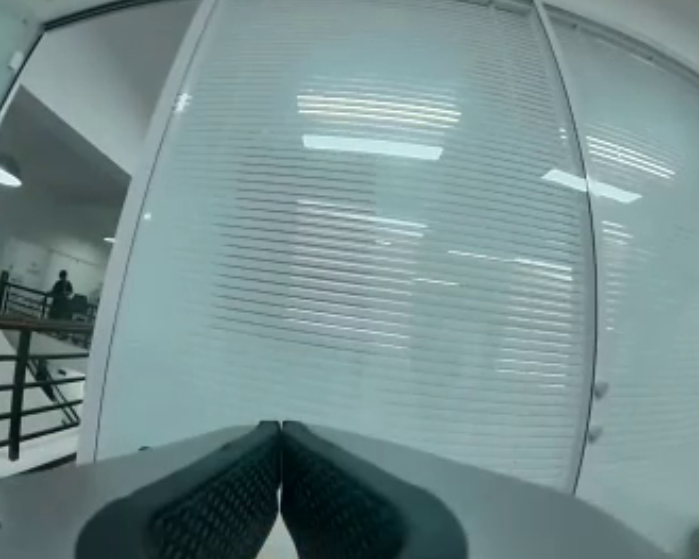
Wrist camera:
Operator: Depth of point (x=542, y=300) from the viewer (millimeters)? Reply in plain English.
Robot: Point (x=542, y=300) sits 676 millimeters from the camera.
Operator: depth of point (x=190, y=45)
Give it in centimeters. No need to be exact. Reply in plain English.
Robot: Point (x=190, y=45) sits 73 centimeters from the camera.
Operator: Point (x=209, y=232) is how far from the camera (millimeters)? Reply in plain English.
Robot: From the lens, point (x=209, y=232) is about 658 millimeters away.
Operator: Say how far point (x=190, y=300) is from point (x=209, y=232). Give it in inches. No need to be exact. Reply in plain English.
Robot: Going straight from point (x=190, y=300) to point (x=209, y=232) covers 6 inches.
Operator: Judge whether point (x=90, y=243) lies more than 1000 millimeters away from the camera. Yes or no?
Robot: yes
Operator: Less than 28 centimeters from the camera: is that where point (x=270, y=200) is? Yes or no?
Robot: no
